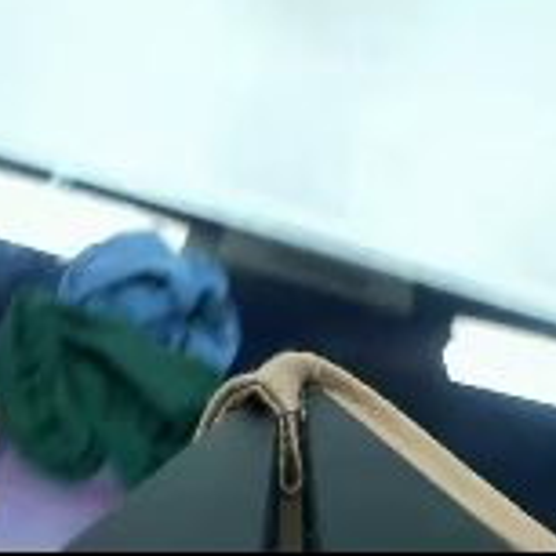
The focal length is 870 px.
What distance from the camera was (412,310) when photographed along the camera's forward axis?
113.8 cm

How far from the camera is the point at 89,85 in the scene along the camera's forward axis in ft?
4.111

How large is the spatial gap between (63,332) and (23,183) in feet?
0.914

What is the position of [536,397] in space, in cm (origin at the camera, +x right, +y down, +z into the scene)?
(31.9, 14.8, 108.3)

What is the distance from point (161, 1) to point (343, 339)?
577 millimetres

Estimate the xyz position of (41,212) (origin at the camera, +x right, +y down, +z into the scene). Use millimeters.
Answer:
(-287, -80, 1058)

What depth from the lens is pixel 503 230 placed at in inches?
51.58

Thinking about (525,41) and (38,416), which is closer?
(38,416)

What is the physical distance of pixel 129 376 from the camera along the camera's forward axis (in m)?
0.881

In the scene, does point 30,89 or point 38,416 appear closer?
point 38,416

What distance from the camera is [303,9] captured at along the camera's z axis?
50.37 inches

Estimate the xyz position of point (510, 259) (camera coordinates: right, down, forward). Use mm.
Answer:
(346, -27, 1303)

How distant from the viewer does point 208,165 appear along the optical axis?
1251mm

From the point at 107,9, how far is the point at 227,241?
1.358 feet

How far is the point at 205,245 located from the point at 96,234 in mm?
137

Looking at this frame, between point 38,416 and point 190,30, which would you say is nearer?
point 38,416

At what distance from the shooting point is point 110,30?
126.8cm

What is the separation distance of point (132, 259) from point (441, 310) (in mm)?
419

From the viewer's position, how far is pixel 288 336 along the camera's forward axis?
1.031 m

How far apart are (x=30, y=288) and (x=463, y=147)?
0.688 meters

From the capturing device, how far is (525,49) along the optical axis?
1307mm
